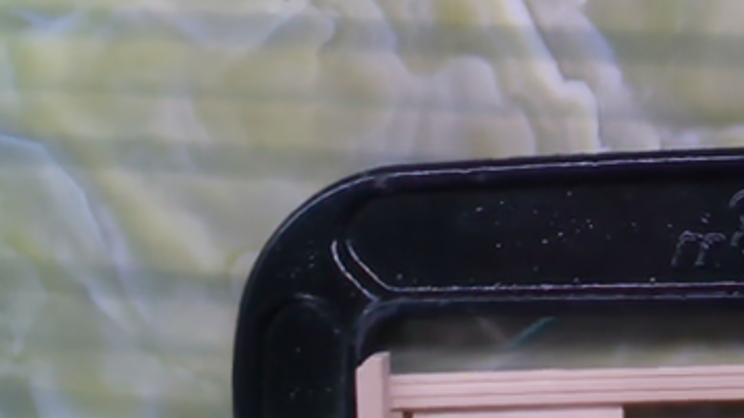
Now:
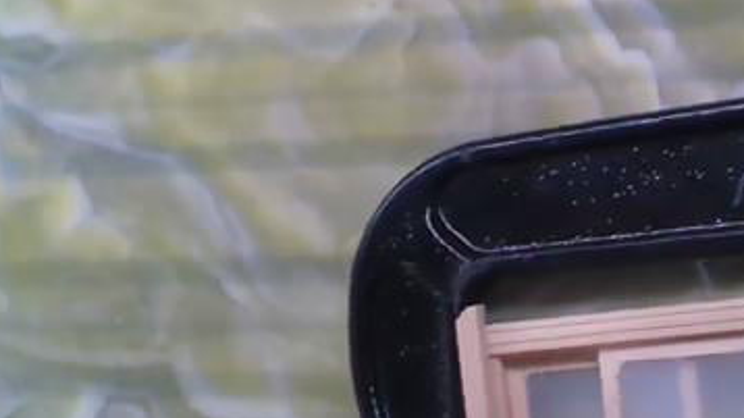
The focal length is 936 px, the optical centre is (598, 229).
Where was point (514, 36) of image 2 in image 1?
[444, 52]
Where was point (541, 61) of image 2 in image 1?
[473, 82]
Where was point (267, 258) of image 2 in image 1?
[144, 271]
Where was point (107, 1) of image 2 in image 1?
out of view
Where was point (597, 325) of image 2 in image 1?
[514, 384]
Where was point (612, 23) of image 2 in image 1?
[554, 50]
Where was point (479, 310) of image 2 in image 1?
[384, 358]
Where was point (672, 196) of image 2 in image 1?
[604, 248]
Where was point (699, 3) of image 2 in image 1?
[649, 39]
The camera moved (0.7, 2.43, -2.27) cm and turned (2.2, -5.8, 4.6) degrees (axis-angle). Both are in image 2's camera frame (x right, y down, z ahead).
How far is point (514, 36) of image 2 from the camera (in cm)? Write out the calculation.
In image 1: (444, 52)
Lens distortion: small
Without the rotation = (444, 52) rotated by (-2.2, 5.8, -4.6) degrees = (529, 100)
Parallax in y = 100 - 36 = 64 px
Pixels from centre = 100 - 229 = -129 px
Depth = (focal length × move down - pixels from centre × move ahead) / parallax = (936 × 2.43 - (-129) × (-2.27)) / 64 = (2274.48 - 292.83) / 64 = 1981.65 / 64 = 31.0 cm
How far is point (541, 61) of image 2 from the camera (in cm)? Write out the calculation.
In image 1: (473, 82)
Lens distortion: small
Without the rotation = (473, 82) rotated by (-2.2, 5.8, -4.6) degrees = (559, 126)
Parallax in y = 126 - 61 = 65 px
Pixels from centre = 126 - 229 = -103 px
Depth = (focal length × move down - pixels from centre × move ahead) / parallax = (936 × 2.43 - (-103) × (-2.27)) / 65 = (2274.48 - 233.81) / 65 = 2040.67 / 65 = 31.4 cm
